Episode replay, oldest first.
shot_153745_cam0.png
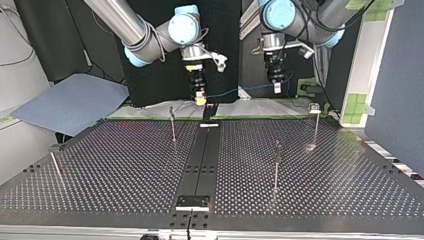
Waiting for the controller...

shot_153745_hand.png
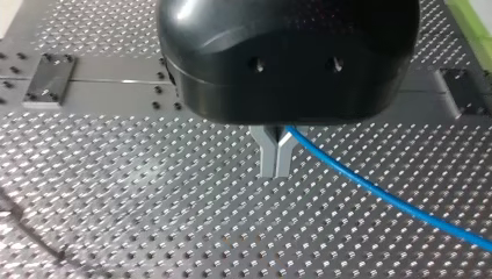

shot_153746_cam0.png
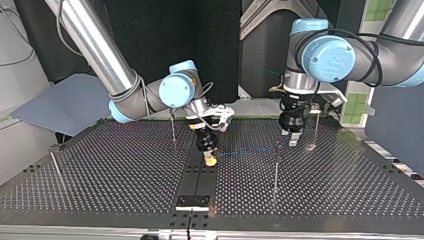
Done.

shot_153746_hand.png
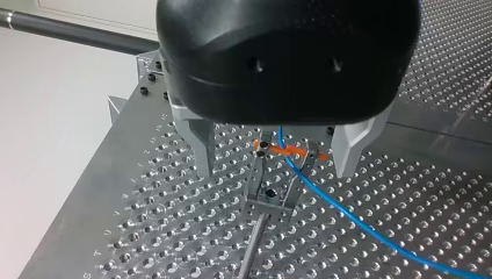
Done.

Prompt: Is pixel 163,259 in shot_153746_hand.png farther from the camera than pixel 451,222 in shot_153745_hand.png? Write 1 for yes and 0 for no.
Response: 0

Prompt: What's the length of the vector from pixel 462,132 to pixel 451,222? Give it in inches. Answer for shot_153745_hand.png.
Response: 6.0 inches

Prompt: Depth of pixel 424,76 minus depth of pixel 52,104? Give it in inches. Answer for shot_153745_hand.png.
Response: 3.3 inches

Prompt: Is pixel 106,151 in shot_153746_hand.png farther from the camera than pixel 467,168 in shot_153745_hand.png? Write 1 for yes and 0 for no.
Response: 0

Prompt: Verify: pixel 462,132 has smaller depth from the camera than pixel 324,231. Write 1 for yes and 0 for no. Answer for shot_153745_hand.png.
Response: 0

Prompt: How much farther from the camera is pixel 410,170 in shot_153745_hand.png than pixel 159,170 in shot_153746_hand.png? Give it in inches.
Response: 3.9 inches

